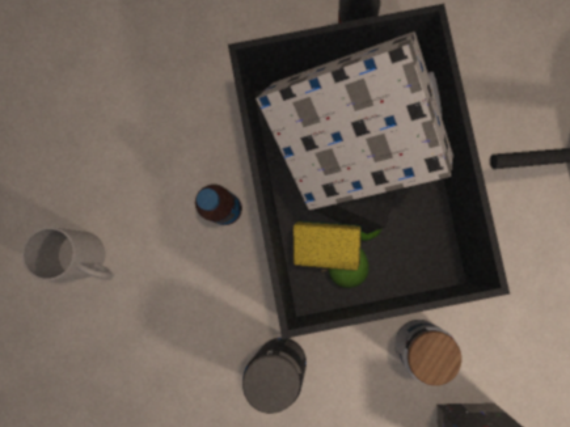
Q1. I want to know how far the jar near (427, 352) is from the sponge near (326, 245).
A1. About 20.3 centimeters, straight-line.

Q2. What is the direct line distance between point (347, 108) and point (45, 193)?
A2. I'd say 56.1 centimeters.

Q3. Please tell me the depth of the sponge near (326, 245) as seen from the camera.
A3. 71.5 centimeters from the camera.

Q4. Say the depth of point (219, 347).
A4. It's roughly 81.7 centimeters from the lens.

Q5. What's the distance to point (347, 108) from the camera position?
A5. The camera is 57.3 centimeters from point (347, 108).

